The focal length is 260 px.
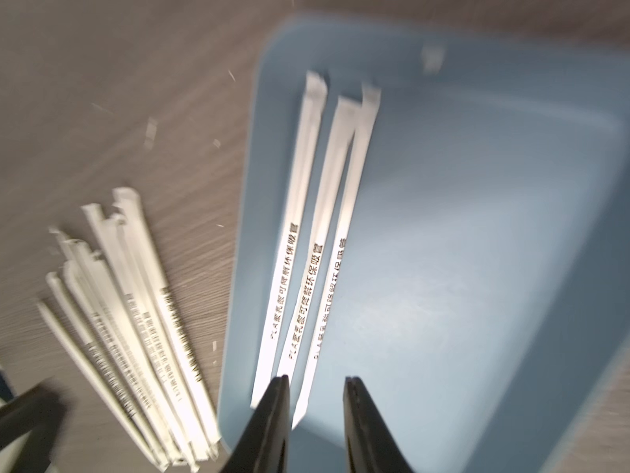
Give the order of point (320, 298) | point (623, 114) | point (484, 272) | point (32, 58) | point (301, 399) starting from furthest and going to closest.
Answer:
point (32, 58) > point (301, 399) > point (320, 298) > point (484, 272) > point (623, 114)

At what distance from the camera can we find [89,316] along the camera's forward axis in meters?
0.312

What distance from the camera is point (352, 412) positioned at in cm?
7.8

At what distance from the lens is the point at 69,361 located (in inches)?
13.72

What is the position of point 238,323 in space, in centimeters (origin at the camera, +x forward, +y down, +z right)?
(17.6, 5.3, -5.0)

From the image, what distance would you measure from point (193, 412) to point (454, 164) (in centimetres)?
32.4

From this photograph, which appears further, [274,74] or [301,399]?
[301,399]

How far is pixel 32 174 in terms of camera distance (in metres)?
0.284

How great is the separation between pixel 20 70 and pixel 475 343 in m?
0.436

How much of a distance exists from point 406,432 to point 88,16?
15.22 inches

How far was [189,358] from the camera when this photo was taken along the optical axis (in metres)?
0.266

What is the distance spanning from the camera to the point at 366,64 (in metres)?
0.131

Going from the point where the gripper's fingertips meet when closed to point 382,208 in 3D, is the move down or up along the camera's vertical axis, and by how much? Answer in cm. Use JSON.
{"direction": "up", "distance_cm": 6.7}

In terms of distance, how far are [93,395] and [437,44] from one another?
48.4 centimetres

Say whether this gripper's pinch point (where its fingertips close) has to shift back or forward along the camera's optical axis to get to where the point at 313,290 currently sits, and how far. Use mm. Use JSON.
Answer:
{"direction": "forward", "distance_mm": 91}

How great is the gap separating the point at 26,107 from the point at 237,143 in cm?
23.8

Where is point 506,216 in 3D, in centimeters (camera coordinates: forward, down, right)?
(14.0, -1.0, 10.5)

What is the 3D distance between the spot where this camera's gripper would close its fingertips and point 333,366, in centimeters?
11.3

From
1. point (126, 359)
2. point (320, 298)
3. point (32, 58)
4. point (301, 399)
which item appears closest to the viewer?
point (320, 298)

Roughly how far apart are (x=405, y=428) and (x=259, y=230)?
0.576ft

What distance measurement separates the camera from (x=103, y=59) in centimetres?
21.7

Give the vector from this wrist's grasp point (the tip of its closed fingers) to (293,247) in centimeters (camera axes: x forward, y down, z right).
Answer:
(8.4, -4.4, -1.8)

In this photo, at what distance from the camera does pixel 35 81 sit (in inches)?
9.87

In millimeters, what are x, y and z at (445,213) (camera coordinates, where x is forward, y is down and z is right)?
(150, -12, 76)

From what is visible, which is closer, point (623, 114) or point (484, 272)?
point (623, 114)

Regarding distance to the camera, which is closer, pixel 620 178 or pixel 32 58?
pixel 620 178

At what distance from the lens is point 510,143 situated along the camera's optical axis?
5.20 inches
